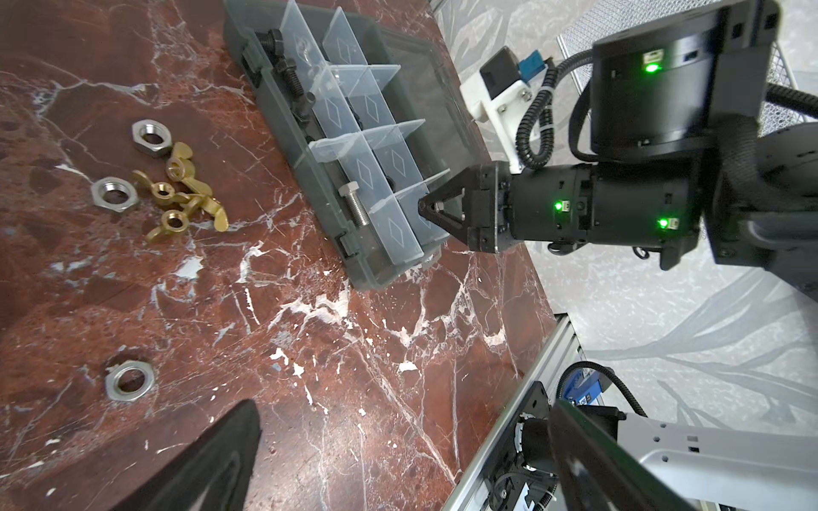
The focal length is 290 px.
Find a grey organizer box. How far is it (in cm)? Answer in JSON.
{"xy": [364, 153], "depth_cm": 32.0}
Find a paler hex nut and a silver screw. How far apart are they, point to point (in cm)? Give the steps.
Paler hex nut: pixel (151, 133), depth ≈ 24.0 cm
Silver screw: pixel (347, 190), depth ≈ 32.9 cm
Offset in the image plane ≈ 14.9 cm
Depth offset = 32.9 - 24.0 = 8.9 cm
Straight-line distance = sqrt(offset in the image plane^2 + depth offset^2) = sqrt(14.9^2 + 8.9^2) = 17.4 cm
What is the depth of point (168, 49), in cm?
26.6
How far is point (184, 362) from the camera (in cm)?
22.1
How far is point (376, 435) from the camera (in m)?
0.305
